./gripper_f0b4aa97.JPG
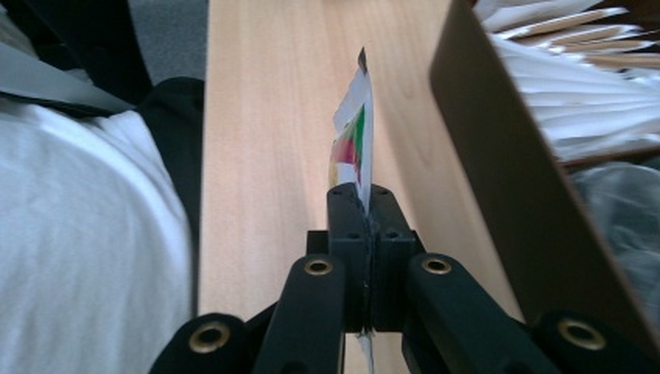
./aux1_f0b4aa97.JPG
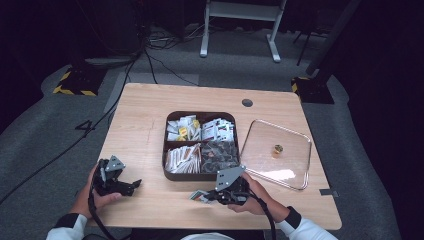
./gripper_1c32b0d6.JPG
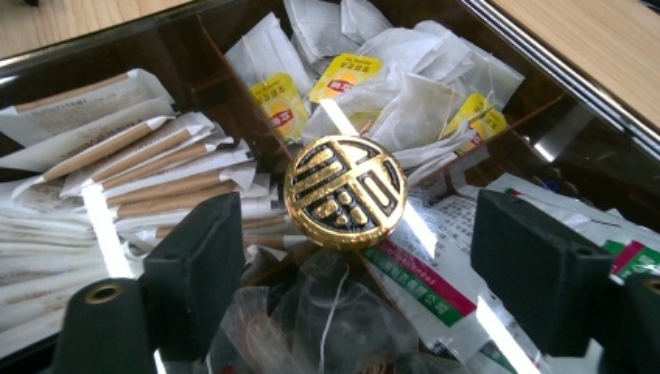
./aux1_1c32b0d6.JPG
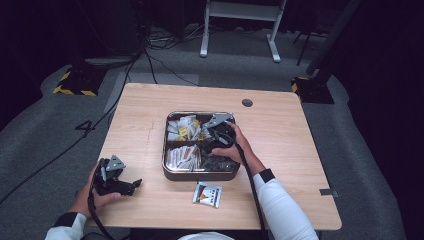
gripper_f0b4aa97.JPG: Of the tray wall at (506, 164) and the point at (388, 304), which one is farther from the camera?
tray wall at (506, 164)
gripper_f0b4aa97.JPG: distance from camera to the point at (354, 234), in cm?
8.0
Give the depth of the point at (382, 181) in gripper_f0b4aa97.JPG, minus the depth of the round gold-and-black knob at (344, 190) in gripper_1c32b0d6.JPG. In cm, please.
9.2
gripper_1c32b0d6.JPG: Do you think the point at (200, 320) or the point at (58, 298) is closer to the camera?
point at (200, 320)
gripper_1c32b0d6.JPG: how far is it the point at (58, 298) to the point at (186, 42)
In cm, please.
12.2
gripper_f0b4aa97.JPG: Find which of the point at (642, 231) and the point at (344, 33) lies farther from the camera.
point at (344, 33)
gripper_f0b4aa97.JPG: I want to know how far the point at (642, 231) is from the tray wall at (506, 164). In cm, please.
4.9
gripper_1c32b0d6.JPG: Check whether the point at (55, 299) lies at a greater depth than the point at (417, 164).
Nope.
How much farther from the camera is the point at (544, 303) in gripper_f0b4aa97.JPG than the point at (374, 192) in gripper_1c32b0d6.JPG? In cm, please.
4.6
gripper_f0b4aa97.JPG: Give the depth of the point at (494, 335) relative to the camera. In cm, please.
5.2
